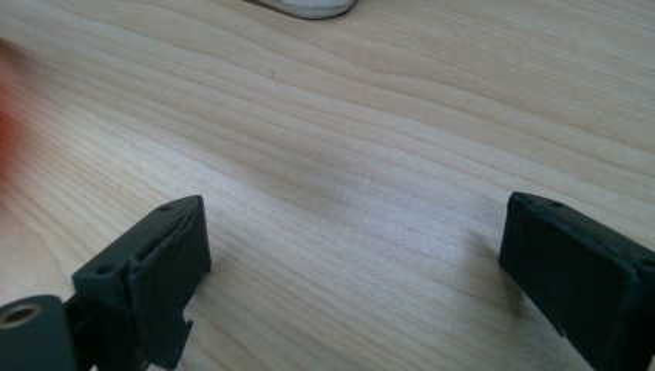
Need the farther of the surface at (215, 331) and the surface at (360, 84) from the camera.
A. the surface at (215, 331)
B. the surface at (360, 84)

B.

Depth check: which is nearer the camera, the surface at (649, 107) or the surface at (99, 234)?
A. the surface at (99, 234)
B. the surface at (649, 107)

A.

Where along the depth axis is the surface at (563, 102), counting from the camera?
A. 22.8 centimeters
B. 12.8 centimeters
C. 40.6 centimeters
D. 72.4 centimeters

B.

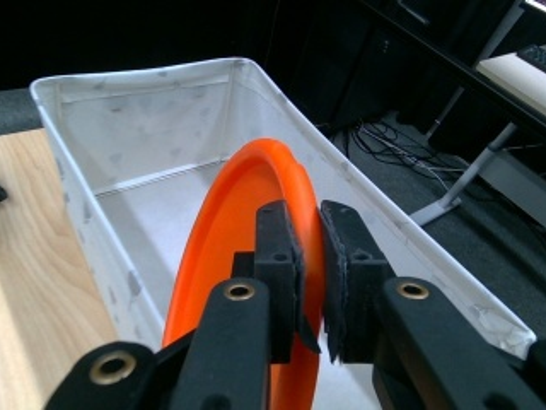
Need the farther of the surface at (345, 199) and the surface at (490, 166) from the camera.
A. the surface at (345, 199)
B. the surface at (490, 166)

B.

Depth check: which is nearer the camera, the surface at (116, 29) or the surface at (323, 62)?
A. the surface at (116, 29)
B. the surface at (323, 62)

A.

Where along the depth axis is the surface at (403, 351), counting from the camera?
A. 2.9 centimeters
B. 6.0 centimeters
C. 1.4 centimeters

B.

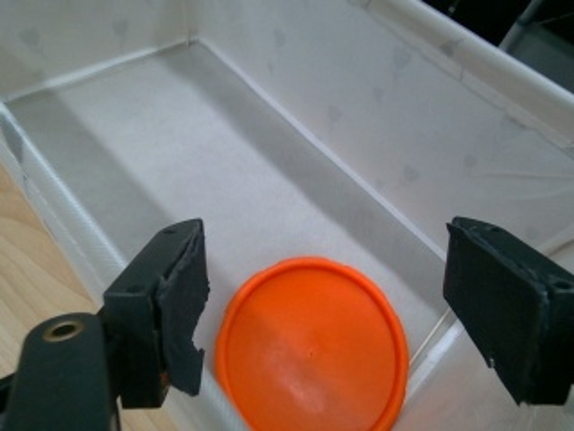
Need the farther of the surface at (183, 36) and the surface at (85, 35) from the camera.
A. the surface at (183, 36)
B. the surface at (85, 35)

A.

Depth check: which is nearer the camera, the surface at (356, 331) or the surface at (422, 270)?
A. the surface at (356, 331)
B. the surface at (422, 270)

A.

Where along the depth axis is the surface at (474, 58), counting from the camera?
A. 19.0 centimeters
B. 27.0 centimeters

B.

